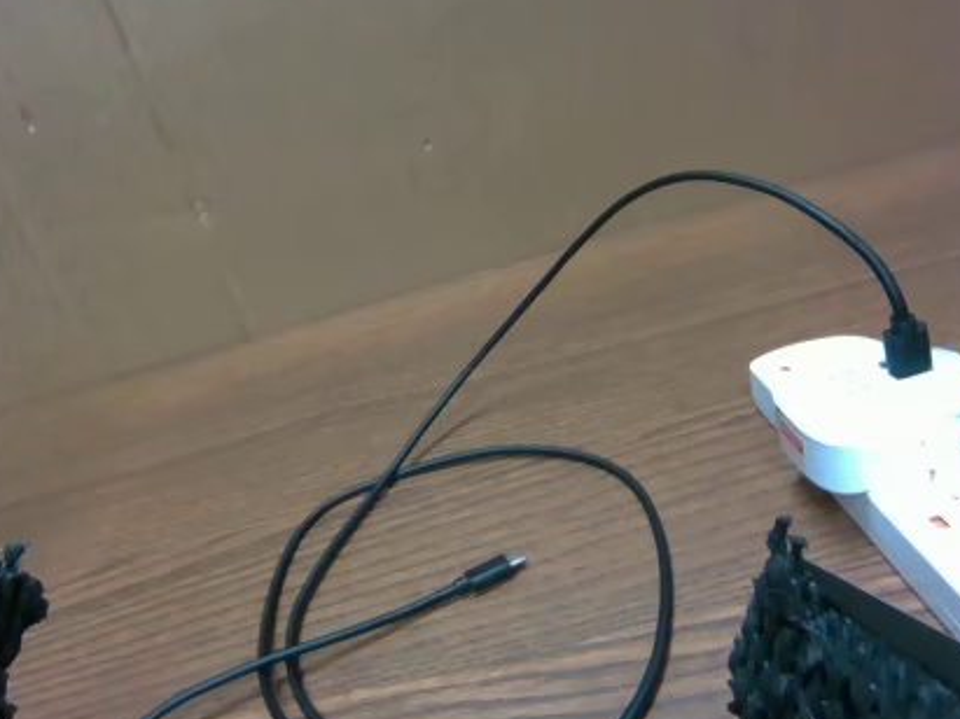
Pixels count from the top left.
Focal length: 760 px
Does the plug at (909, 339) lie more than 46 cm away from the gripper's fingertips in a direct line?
No

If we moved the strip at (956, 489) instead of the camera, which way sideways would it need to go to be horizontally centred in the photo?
left

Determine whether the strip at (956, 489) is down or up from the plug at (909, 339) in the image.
down

